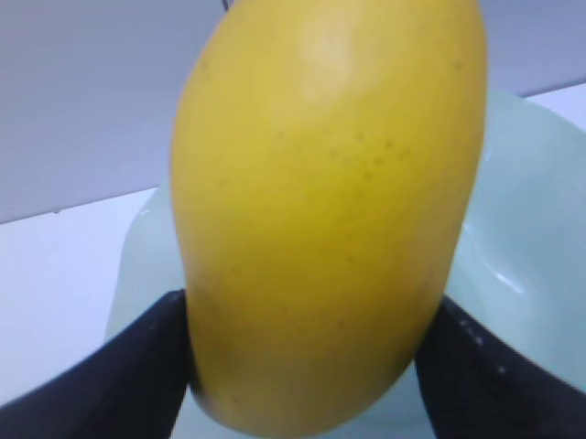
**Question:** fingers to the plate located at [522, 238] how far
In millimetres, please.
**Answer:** 136 millimetres

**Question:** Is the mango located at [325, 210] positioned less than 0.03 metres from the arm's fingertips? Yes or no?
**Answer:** no

